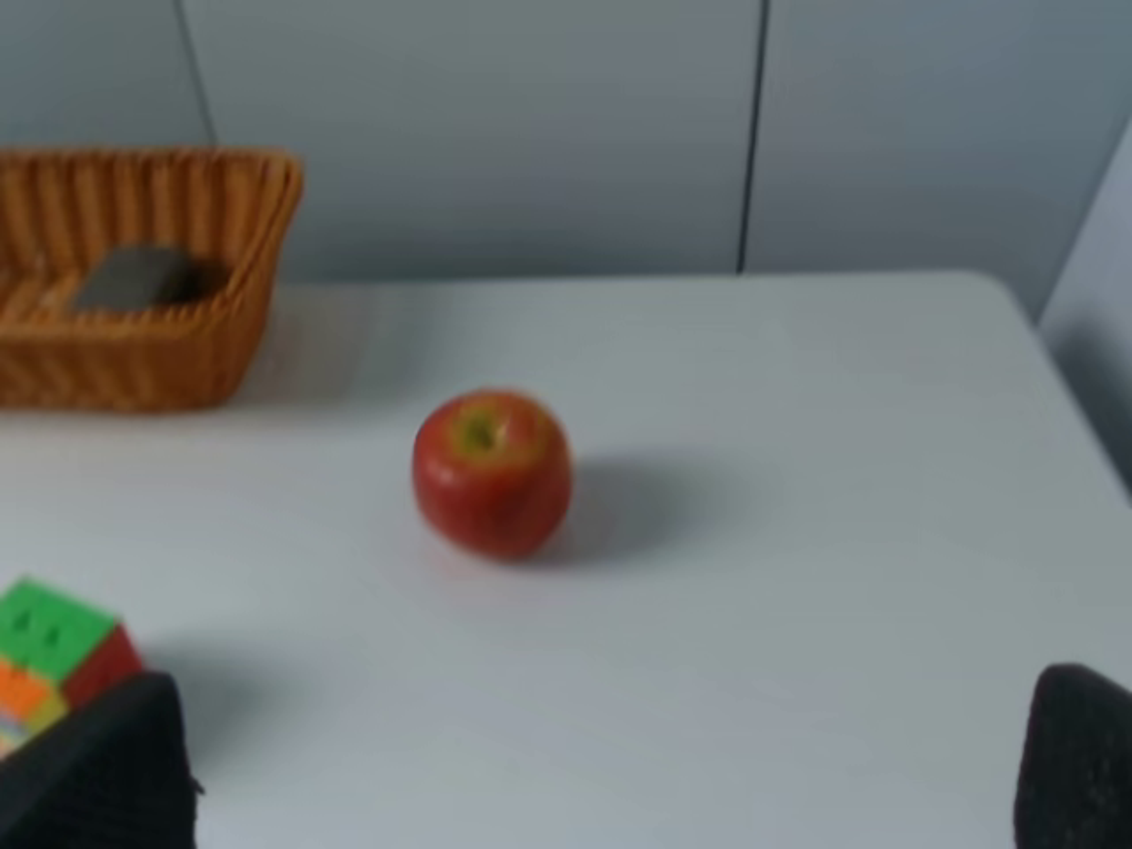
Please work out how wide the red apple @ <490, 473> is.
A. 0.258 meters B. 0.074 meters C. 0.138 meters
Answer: B.
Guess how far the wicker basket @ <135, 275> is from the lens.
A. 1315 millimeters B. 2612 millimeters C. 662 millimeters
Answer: C.
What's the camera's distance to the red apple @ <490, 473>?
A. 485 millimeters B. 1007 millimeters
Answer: A.
